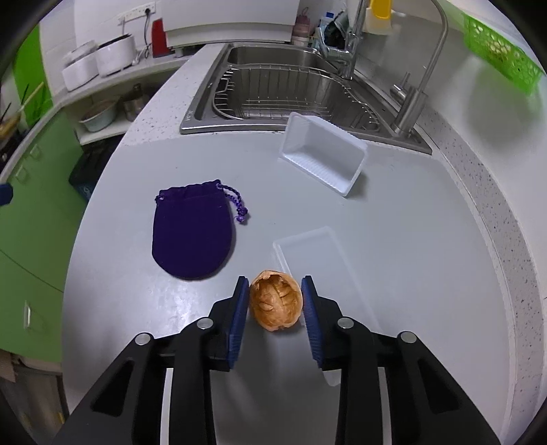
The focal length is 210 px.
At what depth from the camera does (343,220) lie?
6.88 inches

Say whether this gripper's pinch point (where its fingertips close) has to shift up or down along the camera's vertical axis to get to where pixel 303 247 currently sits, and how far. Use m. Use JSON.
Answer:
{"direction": "up", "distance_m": 0.026}

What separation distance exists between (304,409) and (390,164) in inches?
10.69

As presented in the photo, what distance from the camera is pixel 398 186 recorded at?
0.690 ft

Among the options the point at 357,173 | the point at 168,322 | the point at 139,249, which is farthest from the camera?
the point at 357,173

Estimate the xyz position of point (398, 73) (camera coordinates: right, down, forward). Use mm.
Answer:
(311, -404, 350)

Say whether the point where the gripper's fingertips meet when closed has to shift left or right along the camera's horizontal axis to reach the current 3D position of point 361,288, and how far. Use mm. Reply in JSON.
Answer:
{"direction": "right", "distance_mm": 64}

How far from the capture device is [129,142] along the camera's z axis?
0.204 meters

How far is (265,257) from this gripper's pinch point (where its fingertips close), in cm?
2.9

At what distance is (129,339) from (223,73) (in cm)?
50.3

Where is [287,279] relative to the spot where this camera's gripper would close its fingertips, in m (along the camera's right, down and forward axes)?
(0.006, -0.009, -0.006)

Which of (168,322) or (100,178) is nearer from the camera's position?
(168,322)

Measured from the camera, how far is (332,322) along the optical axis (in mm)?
80

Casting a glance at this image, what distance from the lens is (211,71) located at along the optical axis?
34.7 centimetres

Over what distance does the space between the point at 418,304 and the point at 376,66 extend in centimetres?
63.3

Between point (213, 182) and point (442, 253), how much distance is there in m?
0.237

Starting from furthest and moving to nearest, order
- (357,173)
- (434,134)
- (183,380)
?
(434,134) → (357,173) → (183,380)

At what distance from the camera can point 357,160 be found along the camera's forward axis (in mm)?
166

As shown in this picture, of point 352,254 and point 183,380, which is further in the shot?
point 352,254

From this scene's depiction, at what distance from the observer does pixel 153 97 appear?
276mm

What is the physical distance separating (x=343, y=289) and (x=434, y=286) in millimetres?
100

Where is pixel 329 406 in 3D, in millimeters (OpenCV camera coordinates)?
(35, 113, 100)

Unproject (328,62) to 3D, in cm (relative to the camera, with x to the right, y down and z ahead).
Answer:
(18.2, -58.5, 53.2)

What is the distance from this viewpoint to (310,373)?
11.2cm

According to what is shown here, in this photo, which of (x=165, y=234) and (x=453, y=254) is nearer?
(x=165, y=234)

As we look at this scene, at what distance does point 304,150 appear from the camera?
202mm

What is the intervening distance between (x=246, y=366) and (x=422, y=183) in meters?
0.282
